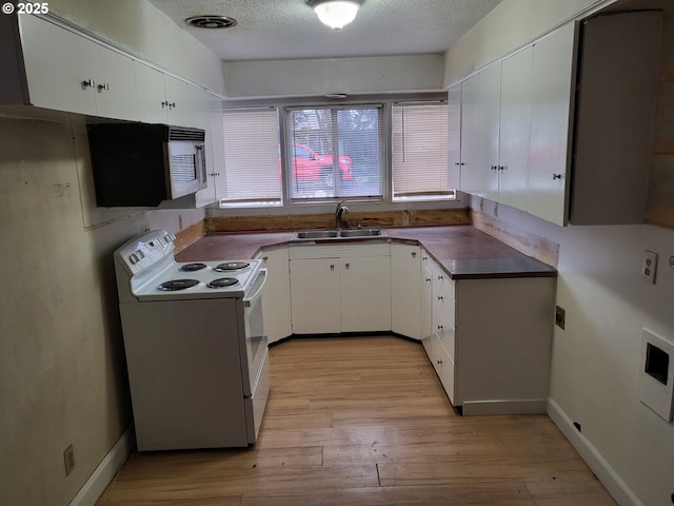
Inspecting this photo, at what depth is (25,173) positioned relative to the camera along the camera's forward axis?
6.10ft

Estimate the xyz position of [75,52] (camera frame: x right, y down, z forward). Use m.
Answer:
(-0.95, -0.73, 1.76)

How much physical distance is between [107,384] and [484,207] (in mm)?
3158

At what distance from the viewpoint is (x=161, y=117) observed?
2.67m

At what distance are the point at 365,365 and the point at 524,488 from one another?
1.57 metres

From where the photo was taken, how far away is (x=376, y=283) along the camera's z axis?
4094 millimetres

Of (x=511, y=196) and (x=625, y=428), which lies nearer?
(x=625, y=428)

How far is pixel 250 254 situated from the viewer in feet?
11.7

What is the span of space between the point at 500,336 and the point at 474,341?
0.15 meters

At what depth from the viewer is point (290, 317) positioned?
413 centimetres

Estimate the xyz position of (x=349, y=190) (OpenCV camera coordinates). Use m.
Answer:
(0.12, -0.60, 4.64)

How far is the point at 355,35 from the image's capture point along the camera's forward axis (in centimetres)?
344

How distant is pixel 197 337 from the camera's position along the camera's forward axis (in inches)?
100

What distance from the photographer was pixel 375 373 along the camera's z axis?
11.5 feet

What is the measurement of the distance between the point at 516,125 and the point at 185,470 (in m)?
2.54

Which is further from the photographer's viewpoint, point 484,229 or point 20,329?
point 484,229

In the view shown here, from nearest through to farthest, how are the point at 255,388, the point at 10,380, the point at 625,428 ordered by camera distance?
the point at 10,380 → the point at 625,428 → the point at 255,388

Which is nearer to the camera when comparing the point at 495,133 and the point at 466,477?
the point at 466,477

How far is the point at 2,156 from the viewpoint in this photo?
5.68 feet

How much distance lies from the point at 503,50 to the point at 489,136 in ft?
1.74

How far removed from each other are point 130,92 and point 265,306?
213cm

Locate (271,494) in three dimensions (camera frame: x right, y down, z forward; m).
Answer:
(-0.31, 1.14, 2.28)

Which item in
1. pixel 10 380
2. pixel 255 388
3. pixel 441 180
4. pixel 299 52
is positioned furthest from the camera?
pixel 441 180
